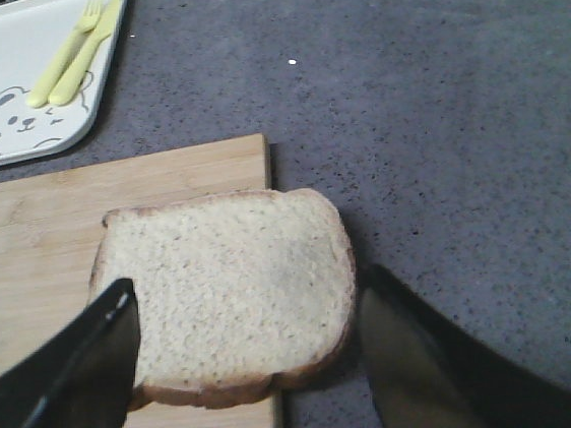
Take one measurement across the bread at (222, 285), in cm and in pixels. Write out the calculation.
Real size ≈ 10.8 cm
Edge pixels: (209, 196), (240, 403)
Size in pixels = √((240 − 209)² + (403 − 196)²) = 209 px
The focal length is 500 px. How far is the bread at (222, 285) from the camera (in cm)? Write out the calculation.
Depth = focal length × real size ÷ size in pixels = 500 × 10.8 ÷ 209 = 25.8 cm
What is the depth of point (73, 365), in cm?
7.8
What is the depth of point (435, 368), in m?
0.073
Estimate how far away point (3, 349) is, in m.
0.274
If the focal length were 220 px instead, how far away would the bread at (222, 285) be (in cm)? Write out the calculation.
Depth = focal length × real size ÷ size in pixels = 220 × 10.8 ÷ 209 = 11.4 cm
